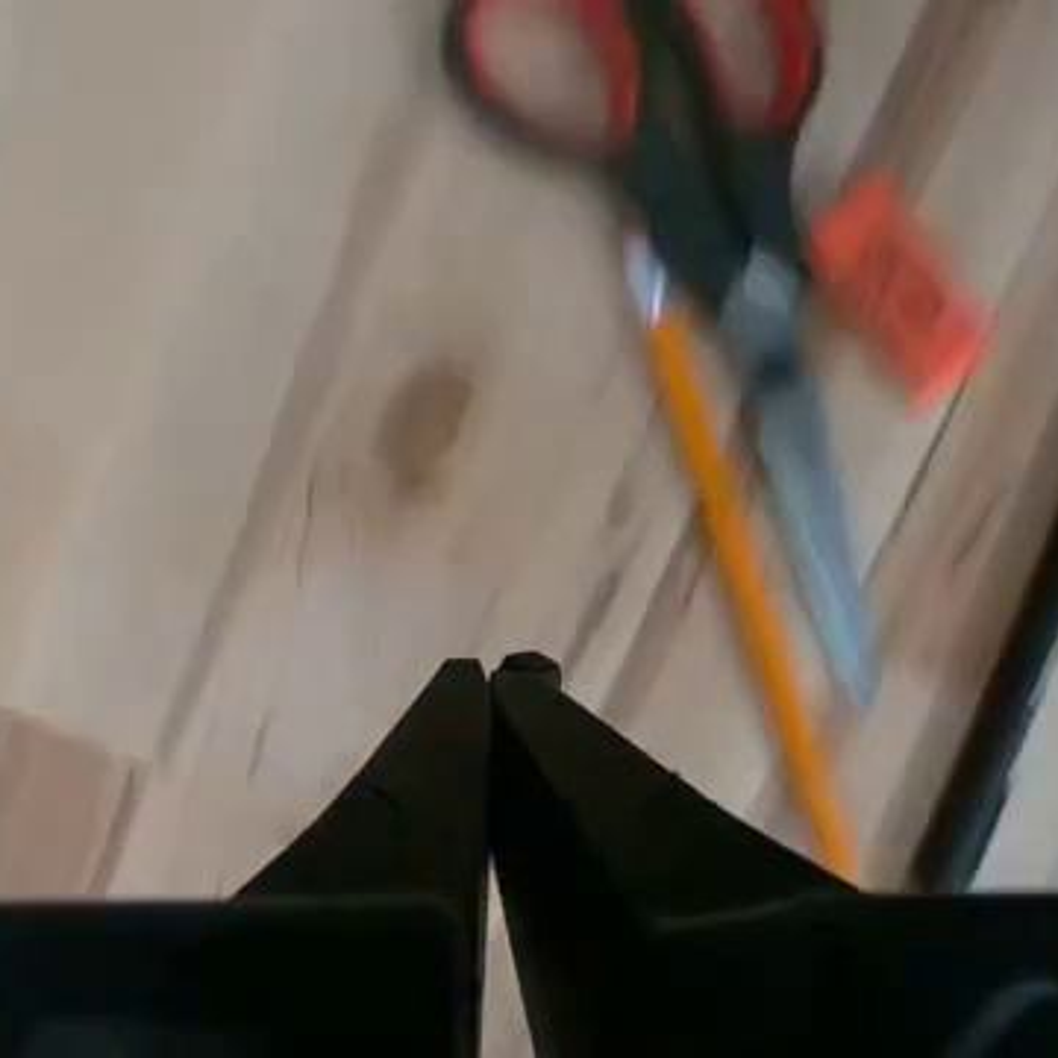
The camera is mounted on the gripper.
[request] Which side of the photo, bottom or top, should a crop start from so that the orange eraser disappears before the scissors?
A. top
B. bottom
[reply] B
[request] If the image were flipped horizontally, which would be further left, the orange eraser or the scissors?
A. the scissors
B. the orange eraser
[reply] B
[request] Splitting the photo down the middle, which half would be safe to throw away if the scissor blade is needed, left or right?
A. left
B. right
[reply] A
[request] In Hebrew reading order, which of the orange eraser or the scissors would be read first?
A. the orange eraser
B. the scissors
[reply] A
